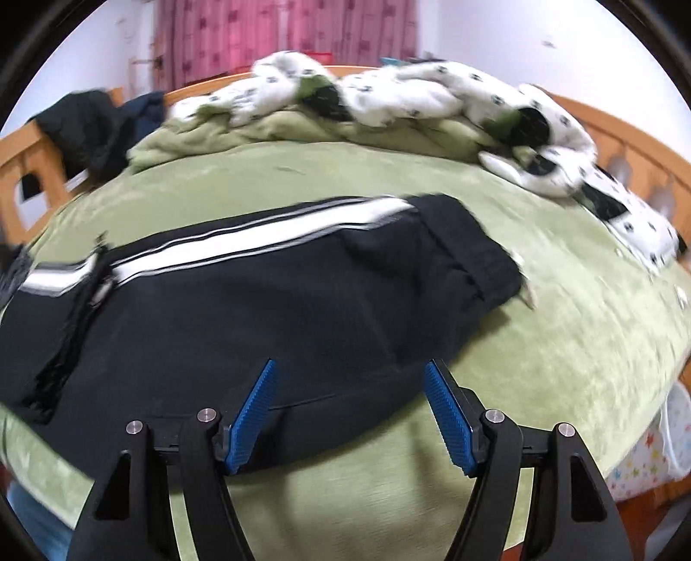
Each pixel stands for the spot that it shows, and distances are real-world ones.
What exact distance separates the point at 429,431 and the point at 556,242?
381 millimetres

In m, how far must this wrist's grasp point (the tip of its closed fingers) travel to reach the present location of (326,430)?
0.048

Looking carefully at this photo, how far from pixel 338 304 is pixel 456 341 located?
0.302ft

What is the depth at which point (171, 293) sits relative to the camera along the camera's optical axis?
0.208 metres

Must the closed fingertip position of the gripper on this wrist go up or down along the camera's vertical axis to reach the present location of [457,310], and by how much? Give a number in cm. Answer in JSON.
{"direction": "up", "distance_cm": 2.6}

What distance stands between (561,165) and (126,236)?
3.068ft

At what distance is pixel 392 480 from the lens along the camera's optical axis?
0.432ft

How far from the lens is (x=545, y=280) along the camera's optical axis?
0.860 feet

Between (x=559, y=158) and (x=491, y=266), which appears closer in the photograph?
(x=491, y=266)

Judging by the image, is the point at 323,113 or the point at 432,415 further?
the point at 323,113

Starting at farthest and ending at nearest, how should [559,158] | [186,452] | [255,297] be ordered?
[559,158]
[255,297]
[186,452]

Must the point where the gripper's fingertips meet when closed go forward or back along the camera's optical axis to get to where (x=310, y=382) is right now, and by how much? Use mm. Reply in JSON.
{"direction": "forward", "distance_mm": 35}

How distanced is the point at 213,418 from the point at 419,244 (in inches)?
7.73

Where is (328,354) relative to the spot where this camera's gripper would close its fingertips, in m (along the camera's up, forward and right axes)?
(-0.004, 0.051, -0.016)

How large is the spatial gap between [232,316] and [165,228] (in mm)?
262

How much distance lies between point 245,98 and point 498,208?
2.325 ft

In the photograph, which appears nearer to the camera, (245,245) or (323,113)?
(245,245)

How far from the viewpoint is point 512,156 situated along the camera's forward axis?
1.783ft

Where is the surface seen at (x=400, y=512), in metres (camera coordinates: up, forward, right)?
(-0.129, 0.117, 0.030)

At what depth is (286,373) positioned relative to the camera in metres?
0.167

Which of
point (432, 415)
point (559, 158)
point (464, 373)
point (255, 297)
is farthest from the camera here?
point (559, 158)

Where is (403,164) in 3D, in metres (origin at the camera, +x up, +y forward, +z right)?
(0.289, 0.533, 0.117)

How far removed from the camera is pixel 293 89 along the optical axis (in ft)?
1.928

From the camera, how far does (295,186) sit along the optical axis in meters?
0.416

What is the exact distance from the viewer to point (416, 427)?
0.512 feet

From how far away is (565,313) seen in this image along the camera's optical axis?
0.735 feet

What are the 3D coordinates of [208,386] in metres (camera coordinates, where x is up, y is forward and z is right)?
(-0.061, 0.154, -0.095)
